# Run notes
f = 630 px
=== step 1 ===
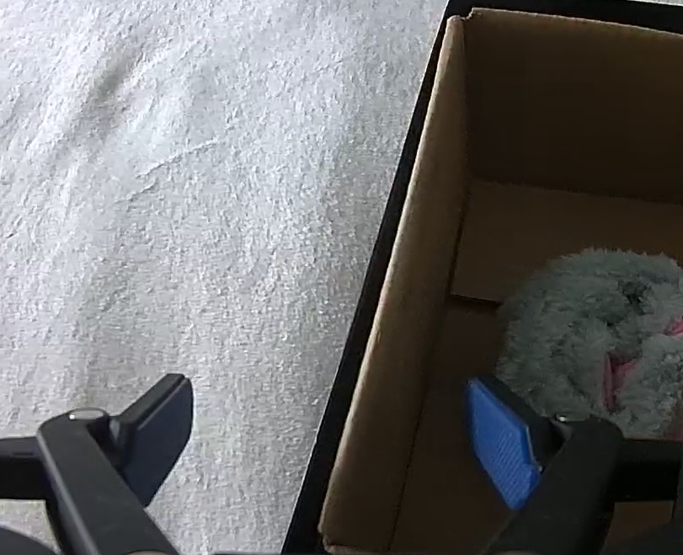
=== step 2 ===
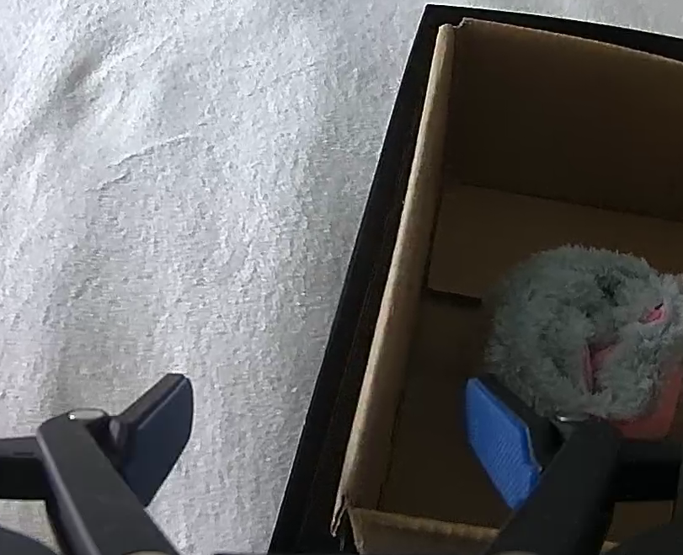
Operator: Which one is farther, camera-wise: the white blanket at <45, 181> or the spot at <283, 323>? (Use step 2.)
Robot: The white blanket at <45, 181>
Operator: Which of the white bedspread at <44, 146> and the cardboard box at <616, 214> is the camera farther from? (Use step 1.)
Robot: The white bedspread
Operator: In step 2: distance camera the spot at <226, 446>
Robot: Approx. 9.8 inches
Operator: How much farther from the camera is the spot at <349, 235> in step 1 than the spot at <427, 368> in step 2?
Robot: 1.9 inches
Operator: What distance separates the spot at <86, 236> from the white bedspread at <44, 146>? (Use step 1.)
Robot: Approx. 4.4 inches
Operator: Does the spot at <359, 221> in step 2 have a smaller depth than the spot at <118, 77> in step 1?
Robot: Yes
